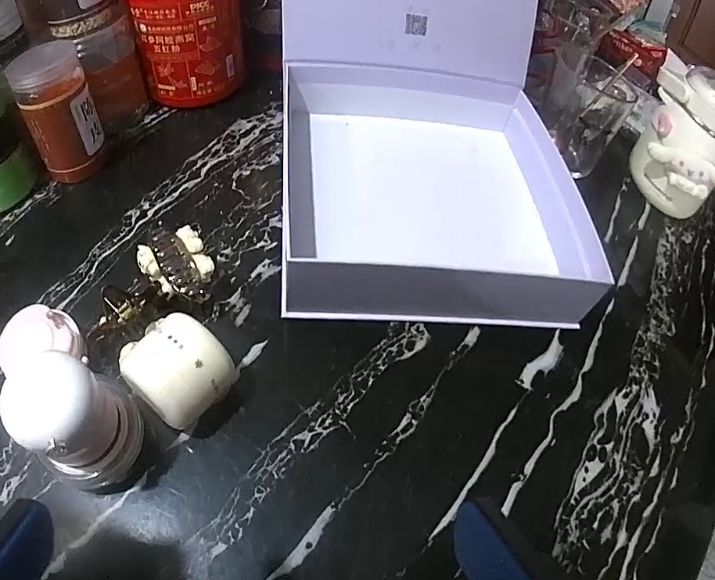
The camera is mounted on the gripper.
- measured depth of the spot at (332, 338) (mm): 316
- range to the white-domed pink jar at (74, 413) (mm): 181
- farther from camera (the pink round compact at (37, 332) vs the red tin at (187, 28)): red tin
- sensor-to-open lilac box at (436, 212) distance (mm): 390
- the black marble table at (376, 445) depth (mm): 280
